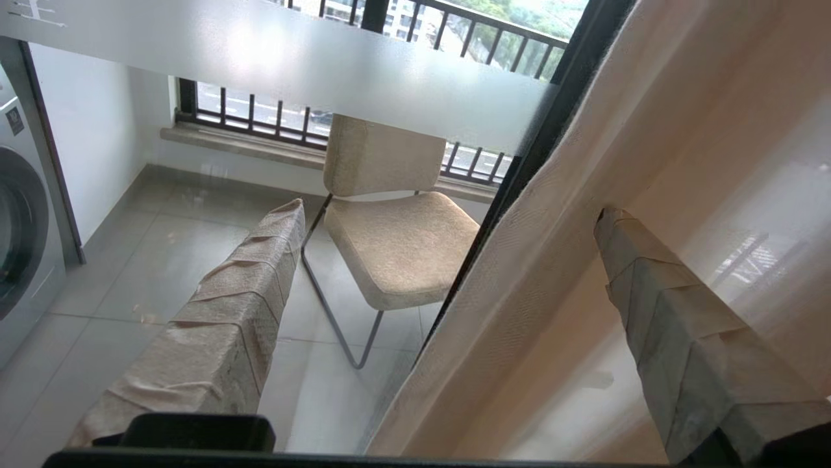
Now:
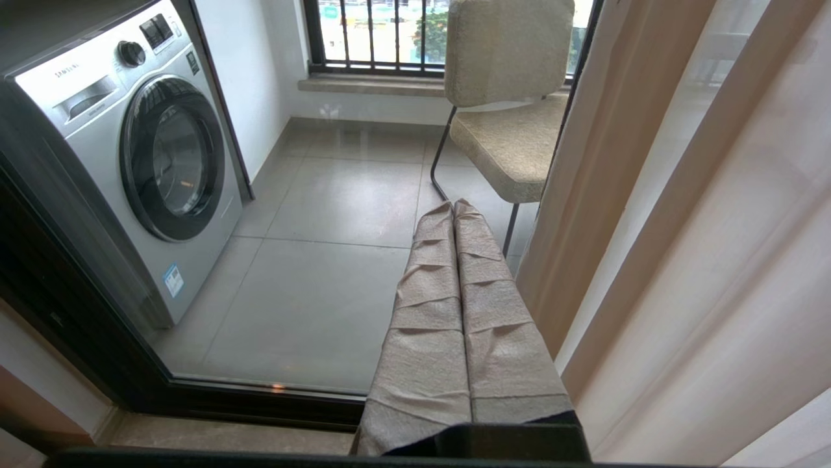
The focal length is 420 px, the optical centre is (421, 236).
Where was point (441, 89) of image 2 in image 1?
[320, 163]
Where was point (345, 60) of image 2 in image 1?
[220, 113]
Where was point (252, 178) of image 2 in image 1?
[85, 240]
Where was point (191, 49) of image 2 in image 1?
[14, 105]
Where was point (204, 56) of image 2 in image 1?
[35, 111]
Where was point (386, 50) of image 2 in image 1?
[267, 113]
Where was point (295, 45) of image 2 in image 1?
[162, 92]
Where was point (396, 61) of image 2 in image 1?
[276, 125]
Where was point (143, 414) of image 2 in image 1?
out of view
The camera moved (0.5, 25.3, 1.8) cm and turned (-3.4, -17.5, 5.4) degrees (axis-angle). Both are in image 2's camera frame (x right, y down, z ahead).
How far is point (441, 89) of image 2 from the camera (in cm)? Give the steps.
Same point in image 1: (320, 163)
Lens distortion: small
With the camera's turn undone = (320, 163) rotated by (3.4, 17.5, -5.4) degrees = (442, 143)
Parallax in y = 143 - 89 = 54 px
Pixels from centre = 143 - 236 = -93 px
Depth = (focal length · move down - pixels from centre · move ahead) / parallax = (420 · 25.3 - (-93) · 1.8) / 54 = (10626 - (-167.4)) / 54 = 10793.4 / 54 = 199.9 cm
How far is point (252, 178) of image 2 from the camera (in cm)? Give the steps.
Same point in image 1: (85, 240)
Lens distortion: small
With the camera's turn undone = (85, 240) rotated by (3.4, 17.5, -5.4) degrees = (259, 237)
Parallax in y = 237 - 178 = 59 px
Pixels from centre = 237 - 236 = 1 px
Depth = (focal length · move down - pixels from centre · move ahead) / parallax = (420 · 25.3 - 1 · 1.8) / 59 = (10626 - 1.8) / 59 = 10624.2 / 59 = 180.1 cm
